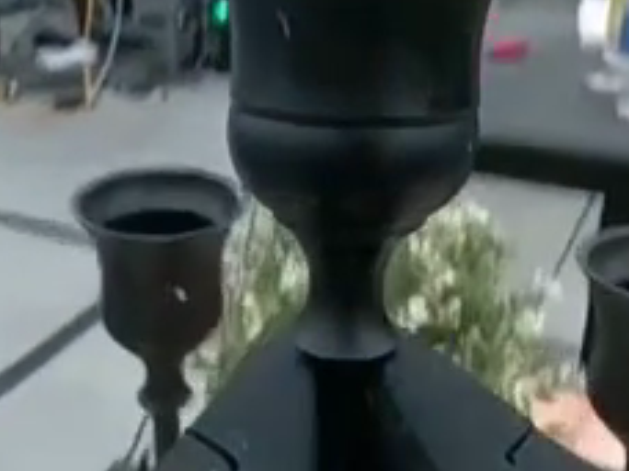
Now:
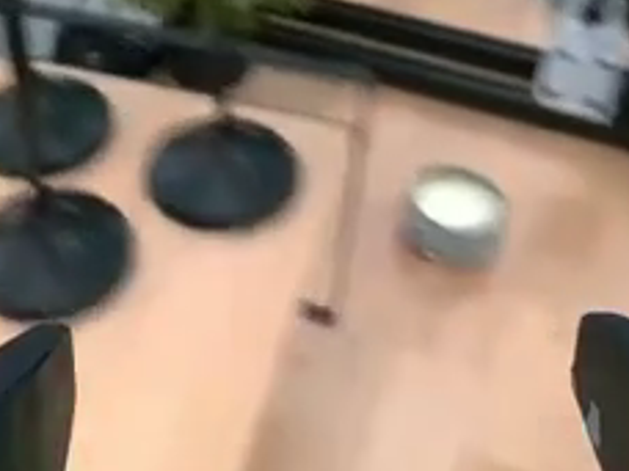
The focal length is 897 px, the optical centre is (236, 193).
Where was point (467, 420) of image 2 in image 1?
out of view
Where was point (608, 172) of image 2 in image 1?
out of view
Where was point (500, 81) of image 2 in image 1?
out of view
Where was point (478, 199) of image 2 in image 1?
out of view
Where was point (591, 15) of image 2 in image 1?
out of view
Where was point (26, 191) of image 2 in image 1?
out of view
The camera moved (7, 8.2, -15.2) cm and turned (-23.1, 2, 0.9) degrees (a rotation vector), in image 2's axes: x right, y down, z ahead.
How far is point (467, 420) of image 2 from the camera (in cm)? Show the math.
Match in image 1: out of view, so can't triangulate
Depth ≈ 48.0 cm
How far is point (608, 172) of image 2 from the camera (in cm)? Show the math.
Match in image 1: out of view, so can't triangulate
Depth ≈ 62.3 cm
